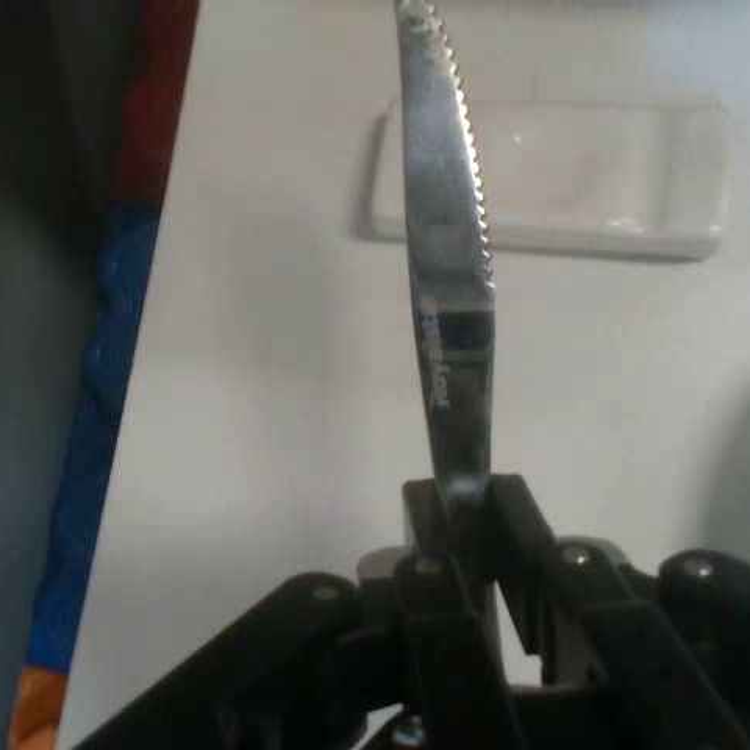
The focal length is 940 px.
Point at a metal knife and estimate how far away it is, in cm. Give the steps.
Pixel: (444, 211)
Edge pixels: (409, 259), (487, 252)
Apparent size = sqrt((487 - 409)^2 + (259 - 252)^2) = 78 px
Real size ≈ 1.3 cm
Depth = focal length * real size / apparent size = 940 * 1.3 / 78 = 15.7 cm
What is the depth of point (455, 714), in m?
0.097
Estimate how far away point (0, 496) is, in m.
0.611
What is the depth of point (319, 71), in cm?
31.1
